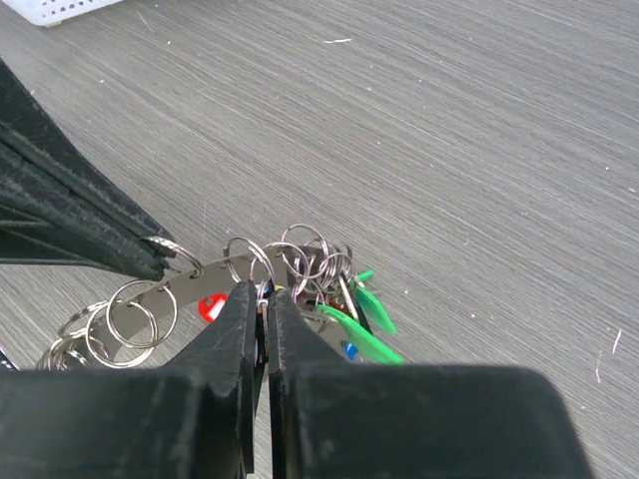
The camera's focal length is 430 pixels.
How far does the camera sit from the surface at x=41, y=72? Roughly 38.9 centimeters.
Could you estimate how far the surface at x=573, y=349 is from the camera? Roughly 28.6 centimeters from the viewpoint.
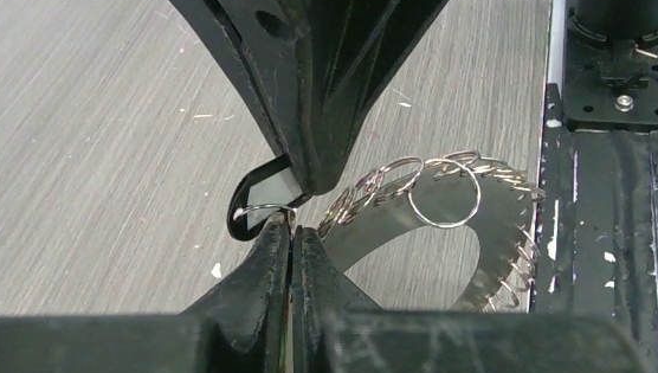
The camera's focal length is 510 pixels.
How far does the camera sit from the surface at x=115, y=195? Roughly 39.9 centimeters.
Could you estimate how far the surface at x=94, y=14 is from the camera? Roughly 57.9 centimeters from the viewpoint.
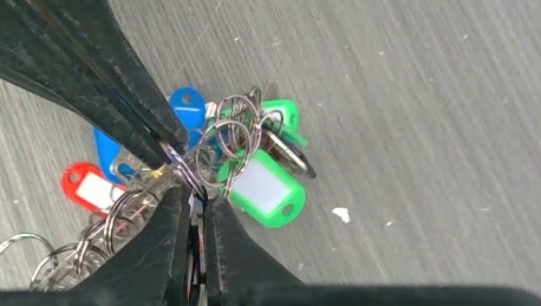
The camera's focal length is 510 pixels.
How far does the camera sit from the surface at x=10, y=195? Roughly 26.6 centimeters.
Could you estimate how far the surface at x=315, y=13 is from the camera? Roughly 30.7 centimeters from the viewpoint.
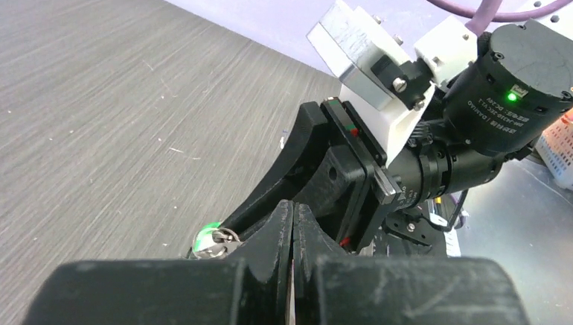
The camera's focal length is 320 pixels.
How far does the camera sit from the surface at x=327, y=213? Roughly 17.9 centimeters.
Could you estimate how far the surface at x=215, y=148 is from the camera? Roughly 41.9 centimeters from the viewpoint.
